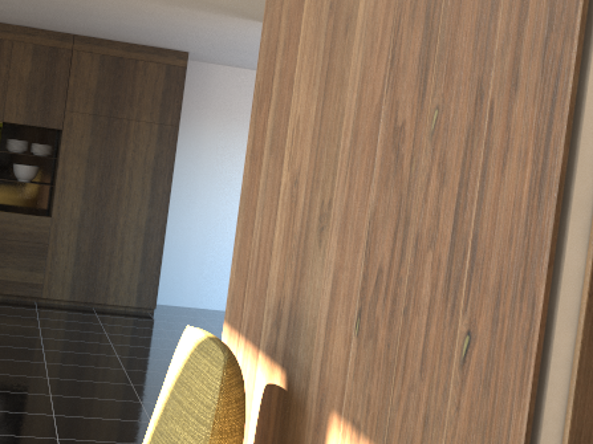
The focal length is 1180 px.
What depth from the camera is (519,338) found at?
5.79 feet

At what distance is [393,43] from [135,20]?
7.61 m

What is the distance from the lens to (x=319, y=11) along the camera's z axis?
127 inches

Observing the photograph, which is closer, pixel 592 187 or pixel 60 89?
pixel 592 187

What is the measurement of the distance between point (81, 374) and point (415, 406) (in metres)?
6.40

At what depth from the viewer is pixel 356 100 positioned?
277 centimetres

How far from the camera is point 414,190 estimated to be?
2299 mm

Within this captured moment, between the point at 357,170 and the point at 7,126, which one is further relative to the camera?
the point at 7,126

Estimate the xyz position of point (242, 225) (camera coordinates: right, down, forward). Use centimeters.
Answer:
(-18, 1, 391)

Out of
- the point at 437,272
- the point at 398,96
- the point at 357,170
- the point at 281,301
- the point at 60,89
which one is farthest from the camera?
the point at 60,89

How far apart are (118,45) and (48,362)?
4250 mm

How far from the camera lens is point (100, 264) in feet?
39.0

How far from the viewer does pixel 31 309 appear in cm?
1126

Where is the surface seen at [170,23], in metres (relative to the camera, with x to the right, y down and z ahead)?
(-1.04, -1.65, 9.74)

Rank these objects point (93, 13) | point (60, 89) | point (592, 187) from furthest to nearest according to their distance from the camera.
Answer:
point (60, 89)
point (93, 13)
point (592, 187)

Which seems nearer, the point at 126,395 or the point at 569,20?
the point at 569,20

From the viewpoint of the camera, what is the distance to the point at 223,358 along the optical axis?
2.84 meters

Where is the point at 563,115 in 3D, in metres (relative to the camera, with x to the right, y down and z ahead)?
(0.39, -0.16, 1.71)

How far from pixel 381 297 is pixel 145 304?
978 centimetres

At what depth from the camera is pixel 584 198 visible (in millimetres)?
1720

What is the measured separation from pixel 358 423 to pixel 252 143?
5.29 feet

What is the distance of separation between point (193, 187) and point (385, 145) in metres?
10.5

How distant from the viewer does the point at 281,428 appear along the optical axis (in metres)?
3.08
